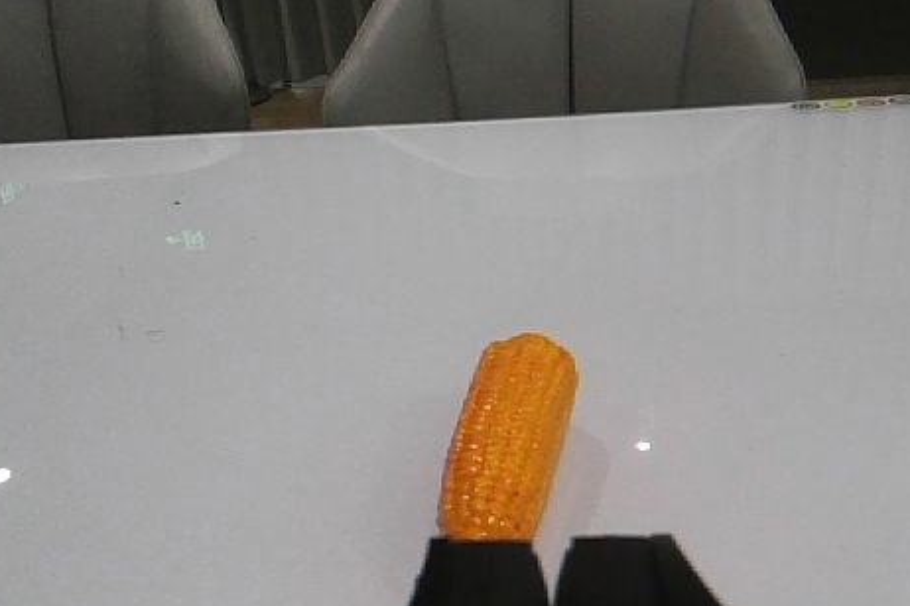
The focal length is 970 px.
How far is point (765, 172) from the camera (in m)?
0.730
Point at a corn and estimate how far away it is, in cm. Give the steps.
Position in the image: (515, 416)
Endpoints: (458, 425), (558, 453)
Apparent size = sqrt((558 - 458)^2 + (453 - 425)^2) = 104 px
Physical size: about 4.2 cm
Depth = focal length * physical size / apparent size = 970 * 4.2 / 104 = 39.2 cm
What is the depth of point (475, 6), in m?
1.025
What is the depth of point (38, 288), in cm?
61.6
